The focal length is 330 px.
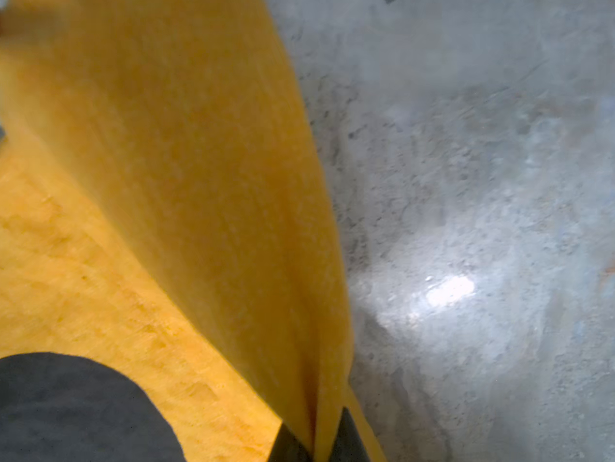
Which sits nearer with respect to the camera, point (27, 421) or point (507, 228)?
point (507, 228)

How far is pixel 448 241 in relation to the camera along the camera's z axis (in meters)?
0.125

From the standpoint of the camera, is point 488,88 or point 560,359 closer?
point 488,88

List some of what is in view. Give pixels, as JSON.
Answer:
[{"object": "pillowcase", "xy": [165, 183]}]

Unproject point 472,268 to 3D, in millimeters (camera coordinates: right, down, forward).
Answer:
(64, 14, 126)

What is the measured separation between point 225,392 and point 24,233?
0.332ft

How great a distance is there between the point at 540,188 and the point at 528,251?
2.2cm

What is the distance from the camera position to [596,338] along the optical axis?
130 millimetres

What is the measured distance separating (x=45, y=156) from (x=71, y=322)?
66 millimetres

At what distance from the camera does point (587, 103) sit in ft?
0.359

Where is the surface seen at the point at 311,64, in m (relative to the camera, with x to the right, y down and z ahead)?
(0.001, -0.053, 0.113)

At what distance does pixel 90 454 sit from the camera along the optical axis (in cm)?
15.4

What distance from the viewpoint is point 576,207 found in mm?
118

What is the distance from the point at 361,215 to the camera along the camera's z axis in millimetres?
125

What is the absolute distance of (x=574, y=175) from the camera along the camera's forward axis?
0.379 ft

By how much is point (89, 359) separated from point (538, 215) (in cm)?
19.1

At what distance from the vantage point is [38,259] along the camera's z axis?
0.429 ft
